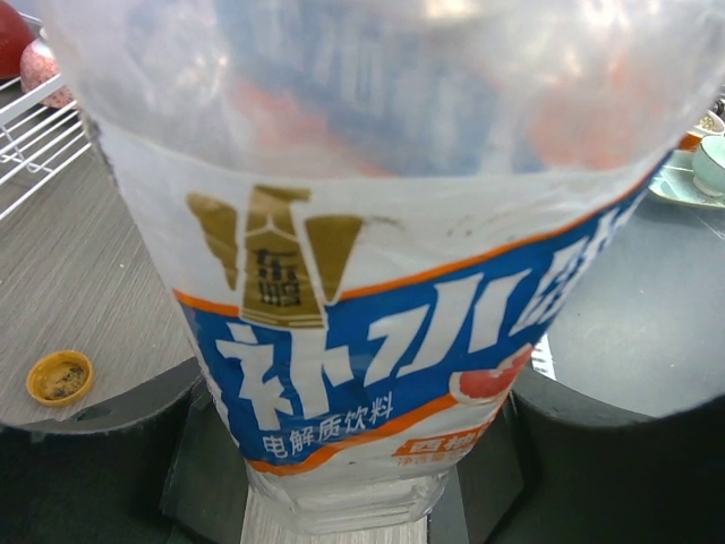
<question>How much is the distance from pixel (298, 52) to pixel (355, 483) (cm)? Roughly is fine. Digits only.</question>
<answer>9</answer>
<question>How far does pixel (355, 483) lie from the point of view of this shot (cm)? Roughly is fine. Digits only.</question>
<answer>10</answer>
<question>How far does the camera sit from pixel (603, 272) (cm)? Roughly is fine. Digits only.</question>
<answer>54</answer>
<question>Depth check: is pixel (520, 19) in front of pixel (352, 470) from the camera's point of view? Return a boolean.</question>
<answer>True</answer>
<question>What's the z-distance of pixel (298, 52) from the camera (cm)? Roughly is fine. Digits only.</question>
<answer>5</answer>
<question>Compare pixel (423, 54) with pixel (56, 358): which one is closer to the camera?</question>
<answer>pixel (423, 54)</answer>
